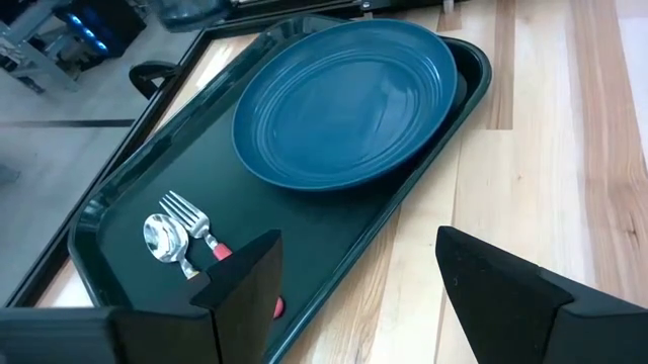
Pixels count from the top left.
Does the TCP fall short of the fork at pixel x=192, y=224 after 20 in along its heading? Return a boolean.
false
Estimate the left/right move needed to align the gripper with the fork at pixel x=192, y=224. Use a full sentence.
Lining my fingers up with the fork at pixel x=192, y=224 takes a sideways move of 0.157 m left.
